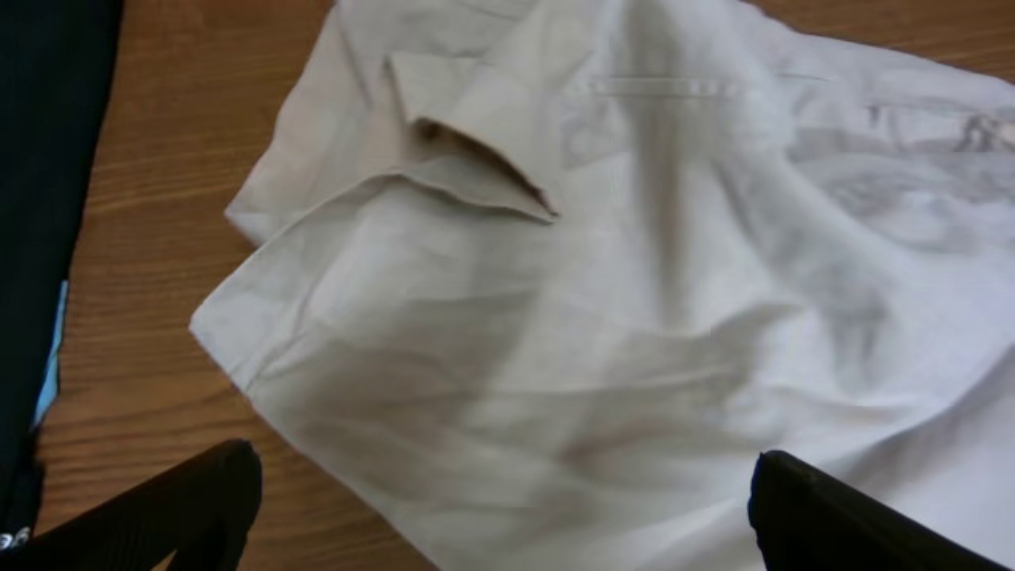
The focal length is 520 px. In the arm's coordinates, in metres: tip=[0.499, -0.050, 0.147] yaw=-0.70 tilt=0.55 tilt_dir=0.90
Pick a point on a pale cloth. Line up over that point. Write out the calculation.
Pale cloth: pixel (625, 219)
Where the gripper would land: (511, 387)
Error right in the image ≈ 0.055 m
Error up in the image ≈ 0.081 m
Image right, in the arm's axes = (cos(yaw), sin(yaw)) = (cos(-0.70), sin(-0.70)) = (0.765, -0.644)
Image up, in the arm's axes = (-sin(yaw), cos(yaw)) = (0.644, 0.765)
Move = error right × image right + error up × image up = 0.055 × (0.765, -0.644) + 0.081 × (0.644, 0.765) = (0.094, 0.027) m
Goal = tip + move = (0.499, -0.050) + (0.094, 0.027) = (0.593, -0.023) m
Distance to move = √(0.094² + 0.027²) = 0.098 m
Already lined up (within 0.02 m)? 0.098 ≥ 0.02, so no
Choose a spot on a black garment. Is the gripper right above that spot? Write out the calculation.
Black garment: pixel (57, 32)
Where the gripper would land: (511, 387)
Error right in the image ≈ -0.228 m
Error up in the image ≈ 0.171 m
Image right, in the arm's axes = (cos(yaw), sin(yaw)) = (cos(-0.70), sin(-0.70)) = (0.765, -0.644)
Image up, in the arm's axes = (-sin(yaw), cos(yaw)) = (0.644, 0.765)
Move = error right × image right + error up × image up = -0.228 × (0.765, -0.644) + 0.171 × (0.644, 0.765) = (-0.064, 0.278) m
Goal = tip + move = (0.499, -0.050) + (-0.064, 0.278) = (0.435, 0.228) m
Distance to move = √((-0.064)² + 0.278²) = 0.285 m
Lined up (within 0.02 m)? 0.285 ≥ 0.02, so no
